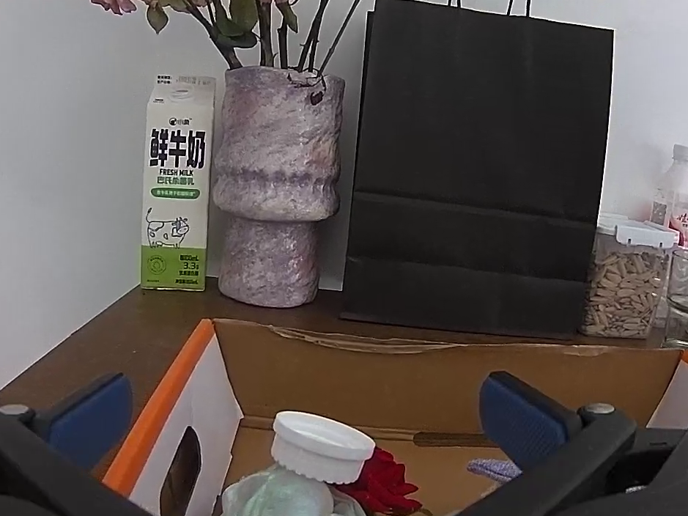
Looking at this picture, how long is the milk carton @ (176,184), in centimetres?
23.3 centimetres.
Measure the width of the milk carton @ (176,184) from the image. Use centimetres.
7.1 centimetres.
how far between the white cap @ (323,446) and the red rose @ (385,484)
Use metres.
0.042 metres.
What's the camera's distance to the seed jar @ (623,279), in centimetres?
51.9 centimetres.
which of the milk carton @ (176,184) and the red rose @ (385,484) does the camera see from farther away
The milk carton.
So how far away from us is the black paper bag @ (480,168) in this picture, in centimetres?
51.6 centimetres.
